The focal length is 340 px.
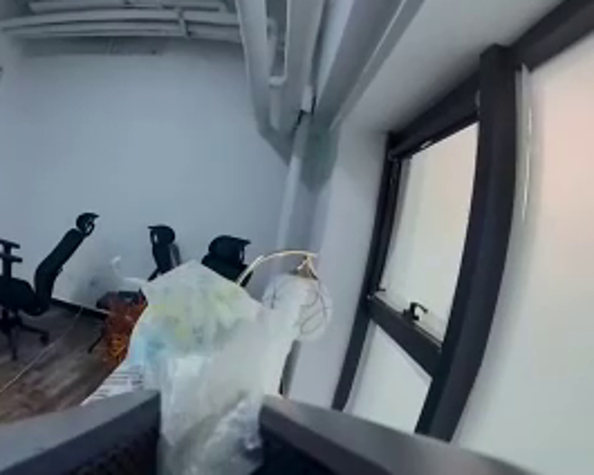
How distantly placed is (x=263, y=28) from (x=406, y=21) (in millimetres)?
667

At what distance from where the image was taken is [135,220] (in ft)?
9.00

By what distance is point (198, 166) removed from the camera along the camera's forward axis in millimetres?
2784

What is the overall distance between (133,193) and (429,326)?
2.54 m

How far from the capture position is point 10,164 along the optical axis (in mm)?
2529

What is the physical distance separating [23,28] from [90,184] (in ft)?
5.71

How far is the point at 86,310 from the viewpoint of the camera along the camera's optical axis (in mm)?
2734

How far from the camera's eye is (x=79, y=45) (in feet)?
8.63

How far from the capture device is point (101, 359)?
2.12 m

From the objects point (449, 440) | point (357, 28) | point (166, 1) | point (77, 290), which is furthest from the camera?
point (77, 290)

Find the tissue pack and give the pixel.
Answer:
(205, 370)

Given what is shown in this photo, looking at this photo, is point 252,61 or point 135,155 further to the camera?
point 135,155

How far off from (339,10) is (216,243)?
4.831ft

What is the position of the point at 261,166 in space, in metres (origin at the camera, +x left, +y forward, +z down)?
(0.291, 2.835, -0.599)

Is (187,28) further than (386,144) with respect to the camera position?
Yes

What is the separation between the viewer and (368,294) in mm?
1774

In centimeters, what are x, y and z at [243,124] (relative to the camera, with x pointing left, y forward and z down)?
(43.8, 280.9, -97.7)

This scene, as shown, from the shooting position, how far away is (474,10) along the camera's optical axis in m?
0.70
